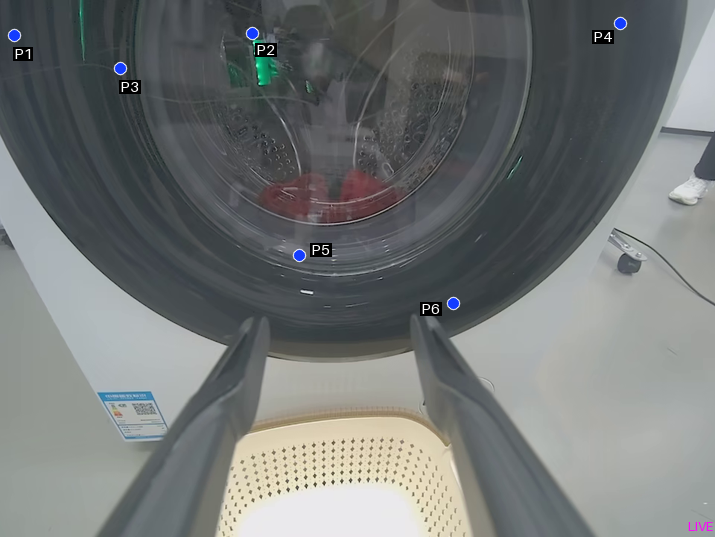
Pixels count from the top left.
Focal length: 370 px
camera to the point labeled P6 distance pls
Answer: 0.34 metres.
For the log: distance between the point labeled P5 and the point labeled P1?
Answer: 0.25 metres.
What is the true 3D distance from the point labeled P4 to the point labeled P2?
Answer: 0.25 metres.
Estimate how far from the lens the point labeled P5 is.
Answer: 0.35 metres.
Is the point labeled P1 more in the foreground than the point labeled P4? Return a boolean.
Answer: True
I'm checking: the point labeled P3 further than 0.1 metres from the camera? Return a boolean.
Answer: True
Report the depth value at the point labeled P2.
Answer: 0.28 metres.
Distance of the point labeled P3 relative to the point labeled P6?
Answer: 0.32 metres.
